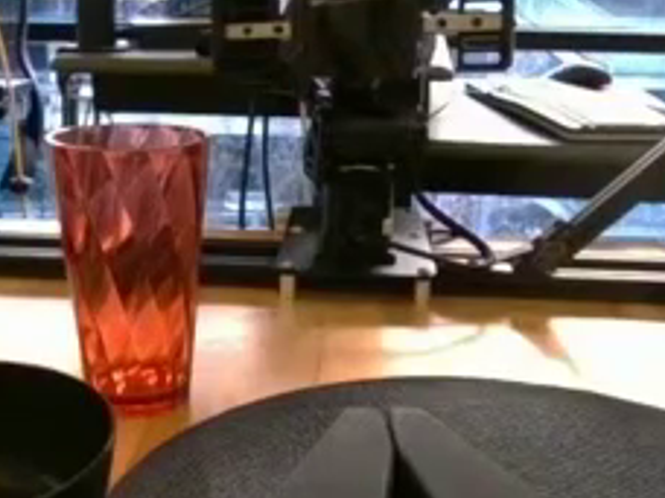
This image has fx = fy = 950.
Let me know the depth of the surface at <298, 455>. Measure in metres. about 0.500 m
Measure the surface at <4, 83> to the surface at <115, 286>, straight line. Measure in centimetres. about 211.4 cm
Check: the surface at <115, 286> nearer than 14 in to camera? no
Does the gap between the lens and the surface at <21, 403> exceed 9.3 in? yes
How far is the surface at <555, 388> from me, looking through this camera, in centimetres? about 60.5 cm
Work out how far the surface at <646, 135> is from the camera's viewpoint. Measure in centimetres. about 106.6 cm
